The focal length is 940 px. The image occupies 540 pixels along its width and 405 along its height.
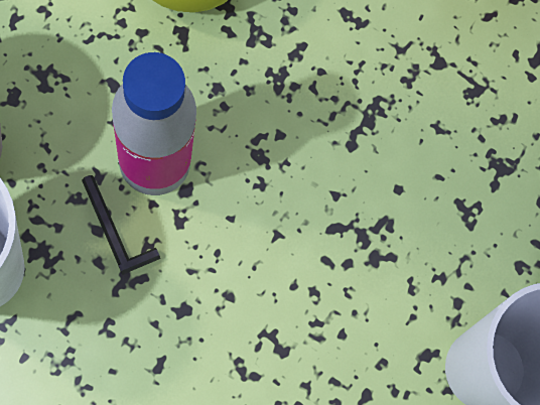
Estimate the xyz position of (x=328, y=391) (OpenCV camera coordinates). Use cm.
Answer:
(3.5, 11.1, 54.9)

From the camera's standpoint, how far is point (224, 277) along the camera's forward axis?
559 millimetres

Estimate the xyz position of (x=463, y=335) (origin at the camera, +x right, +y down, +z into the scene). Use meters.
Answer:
(0.111, 0.076, 0.535)

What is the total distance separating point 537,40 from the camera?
623 millimetres

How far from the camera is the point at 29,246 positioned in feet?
1.805

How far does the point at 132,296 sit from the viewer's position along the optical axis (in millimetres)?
550

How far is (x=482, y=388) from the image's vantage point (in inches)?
19.17

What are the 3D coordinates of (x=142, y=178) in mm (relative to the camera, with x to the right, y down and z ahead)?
(-73, -14, 535)

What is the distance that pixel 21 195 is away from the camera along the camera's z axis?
55.7cm

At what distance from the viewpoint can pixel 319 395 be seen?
548mm

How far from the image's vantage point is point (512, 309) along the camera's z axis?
511 mm

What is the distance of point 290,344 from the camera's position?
55.4 cm
